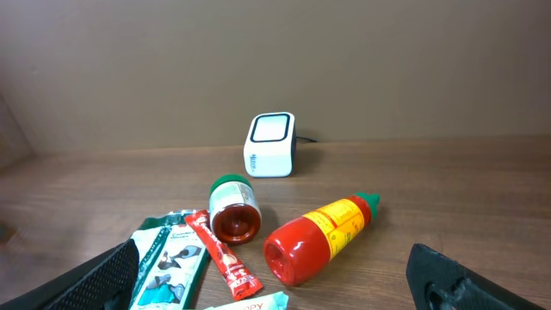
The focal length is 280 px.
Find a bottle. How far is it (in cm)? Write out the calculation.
Pixel: (303, 244)
Edge pixels: (310, 212), (337, 252)
Span in pixels = √((337 − 310)² + (252 − 212)²) = 48 px
Physical span ≈ 5.1 cm
Depth = focal length × physical span ÷ span in pixels = 280 × 5.1 ÷ 48 = 29.8 cm
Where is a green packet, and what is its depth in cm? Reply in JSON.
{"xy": [169, 244], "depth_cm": 36.7}
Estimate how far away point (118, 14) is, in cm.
61.1
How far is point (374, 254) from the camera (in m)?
0.323
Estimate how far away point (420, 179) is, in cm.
44.3
